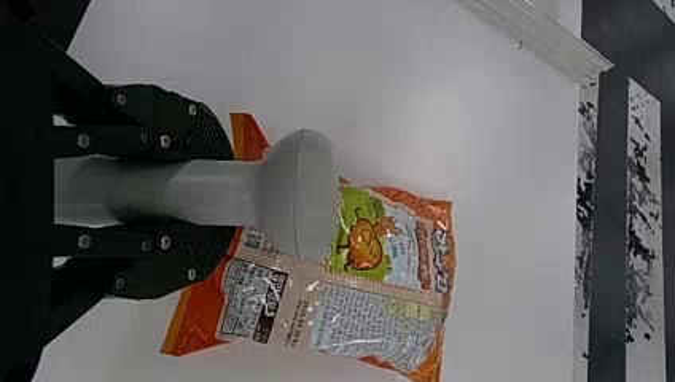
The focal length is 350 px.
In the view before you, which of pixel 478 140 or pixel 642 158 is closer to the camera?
pixel 478 140

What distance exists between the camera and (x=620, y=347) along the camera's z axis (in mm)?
1769

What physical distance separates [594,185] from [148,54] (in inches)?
87.73

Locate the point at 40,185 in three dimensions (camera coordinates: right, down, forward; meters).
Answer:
(-0.105, -0.001, 0.119)

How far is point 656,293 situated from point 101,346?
2.72m

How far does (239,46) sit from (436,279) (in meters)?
0.26

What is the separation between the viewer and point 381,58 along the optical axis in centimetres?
37.2

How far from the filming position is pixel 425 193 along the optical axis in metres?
0.37

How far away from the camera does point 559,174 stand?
48.5cm

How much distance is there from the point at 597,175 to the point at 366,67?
208.7cm

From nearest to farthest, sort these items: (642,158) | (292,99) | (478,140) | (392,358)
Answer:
(392,358) < (292,99) < (478,140) < (642,158)

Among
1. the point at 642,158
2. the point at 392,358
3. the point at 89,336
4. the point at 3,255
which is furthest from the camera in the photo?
the point at 642,158

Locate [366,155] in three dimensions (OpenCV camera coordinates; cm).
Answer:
(2.4, -3.4, 34.5)

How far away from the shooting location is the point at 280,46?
31.8 centimetres

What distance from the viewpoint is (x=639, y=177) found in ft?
6.94

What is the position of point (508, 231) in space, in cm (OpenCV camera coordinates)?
(20.2, 5.1, 42.0)

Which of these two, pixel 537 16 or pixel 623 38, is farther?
pixel 623 38

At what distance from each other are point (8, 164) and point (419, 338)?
0.873 feet

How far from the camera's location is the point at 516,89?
0.47 meters

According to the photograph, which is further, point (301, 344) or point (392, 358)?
point (392, 358)

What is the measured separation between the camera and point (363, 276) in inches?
9.89

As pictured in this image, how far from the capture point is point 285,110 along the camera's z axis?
31.1 centimetres

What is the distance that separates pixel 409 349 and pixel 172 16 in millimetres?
324
